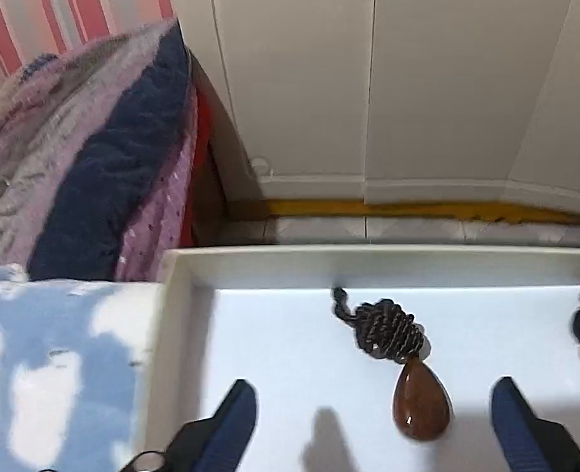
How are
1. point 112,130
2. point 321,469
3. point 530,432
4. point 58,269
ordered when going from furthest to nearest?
point 112,130 → point 58,269 → point 321,469 → point 530,432

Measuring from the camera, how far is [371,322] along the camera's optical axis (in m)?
0.16

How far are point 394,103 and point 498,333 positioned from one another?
765 mm

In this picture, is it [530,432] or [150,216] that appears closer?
[530,432]

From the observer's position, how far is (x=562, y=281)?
0.17 meters

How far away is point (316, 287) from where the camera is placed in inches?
7.50

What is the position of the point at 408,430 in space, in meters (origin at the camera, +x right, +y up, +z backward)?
(0.047, -0.080, -0.141)

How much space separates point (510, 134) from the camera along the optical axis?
0.84 m

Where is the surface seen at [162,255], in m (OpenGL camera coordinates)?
(-0.216, -0.027, -0.636)

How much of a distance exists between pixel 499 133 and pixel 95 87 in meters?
0.99

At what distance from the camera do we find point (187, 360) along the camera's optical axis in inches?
6.80

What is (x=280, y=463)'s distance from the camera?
147mm

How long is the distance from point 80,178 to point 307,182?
0.62 metres

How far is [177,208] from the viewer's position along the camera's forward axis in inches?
27.11

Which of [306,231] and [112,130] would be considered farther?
[306,231]

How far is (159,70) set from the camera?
2.506ft

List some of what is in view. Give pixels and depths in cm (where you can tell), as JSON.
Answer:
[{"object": "dark knotted cord", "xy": [386, 327]}, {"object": "white tray", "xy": [436, 256], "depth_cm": 16.6}, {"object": "striped purple quilt", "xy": [42, 147]}, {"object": "brown teardrop pendant", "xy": [421, 403], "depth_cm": 14.5}]

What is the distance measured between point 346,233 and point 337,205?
9.0cm
